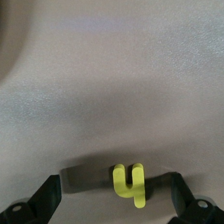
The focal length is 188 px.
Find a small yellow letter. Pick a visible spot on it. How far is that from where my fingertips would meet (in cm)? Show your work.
Where the fingertips would meet: pixel (116, 176), depth ≈ 16.4 cm
Small yellow letter: pixel (138, 187), depth ≈ 13.9 cm
Forward = object depth − fingertip depth = 13.9 − 16.4 = -2.5 cm
Right of the fingertips ≈ 1.8 cm
Down from the fingertips ≈ -0.1 cm
Total distance = √(forward² + right² + down²) = √((-2.5)² + 1.8² + (-0.1)²) = 3.1 cm
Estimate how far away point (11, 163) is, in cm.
14.8
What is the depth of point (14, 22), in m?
0.13
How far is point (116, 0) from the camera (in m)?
0.13
